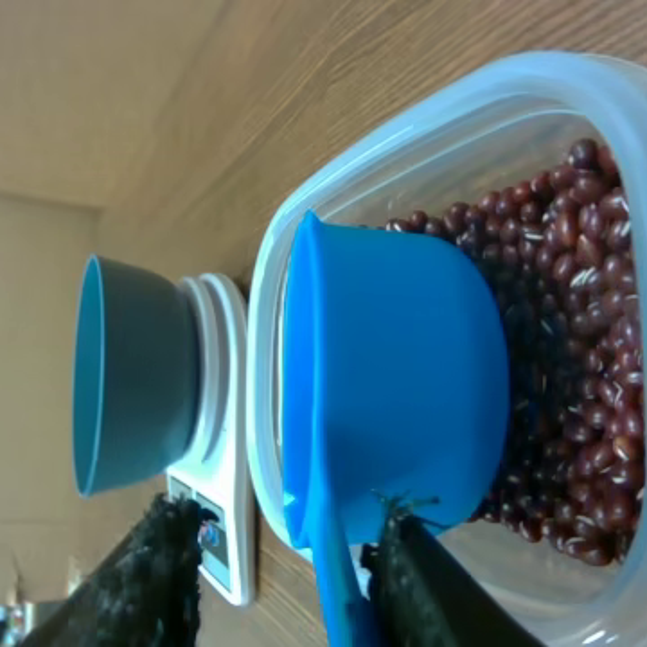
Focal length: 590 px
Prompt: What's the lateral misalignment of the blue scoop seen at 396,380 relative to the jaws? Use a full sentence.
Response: With respect to the gripper tips, the lateral displacement of the blue scoop seen at 396,380 is 1.9 cm right.

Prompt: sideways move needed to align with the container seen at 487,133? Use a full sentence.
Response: The left/right gap between the gripper fingers and the container seen at 487,133 measures 4.3 cm right.

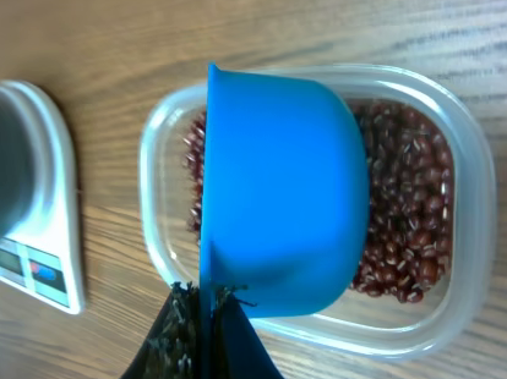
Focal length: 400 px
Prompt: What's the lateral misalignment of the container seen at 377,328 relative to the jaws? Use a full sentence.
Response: With respect to the gripper tips, the lateral displacement of the container seen at 377,328 is 7.0 cm right.

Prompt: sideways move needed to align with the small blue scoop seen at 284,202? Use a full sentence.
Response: The left/right gap between the gripper fingers and the small blue scoop seen at 284,202 measures 2.0 cm right.

